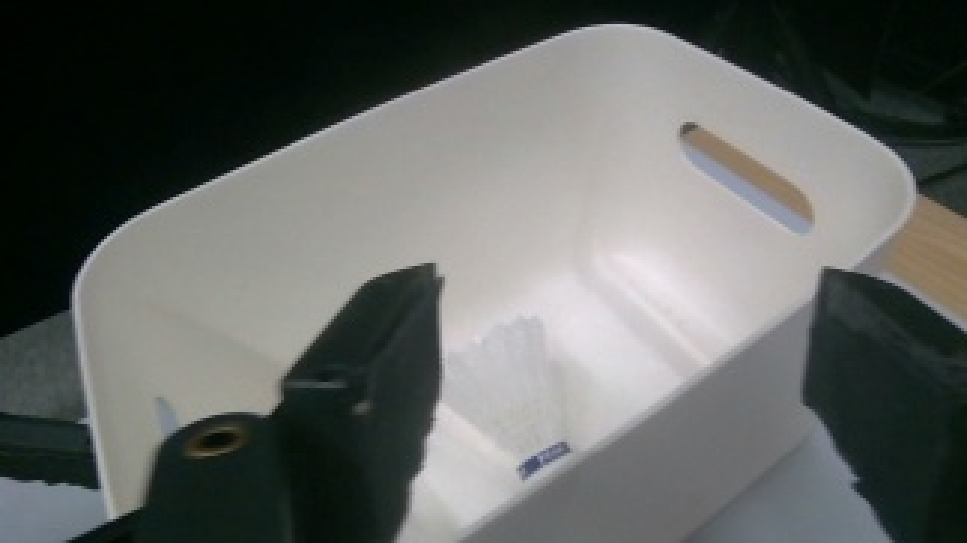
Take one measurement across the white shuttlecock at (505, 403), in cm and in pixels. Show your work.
Physical size ≈ 5.4 cm
Edges: (458, 414), (557, 391)
Size in pixels = sqrt((557 - 458)^2 + (414 - 391)^2) = 102 px
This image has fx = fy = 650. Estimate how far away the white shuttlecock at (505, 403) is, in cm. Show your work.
Depth = focal length * physical size / size in pixels = 650 * 5.4 / 102 = 34.4 cm
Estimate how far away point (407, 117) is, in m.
0.286
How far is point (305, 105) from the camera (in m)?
1.179
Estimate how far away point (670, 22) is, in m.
1.493
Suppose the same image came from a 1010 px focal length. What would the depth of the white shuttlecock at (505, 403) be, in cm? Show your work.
Depth = focal length * physical size / size in pixels = 1010 * 5.4 / 102 = 53.5 cm
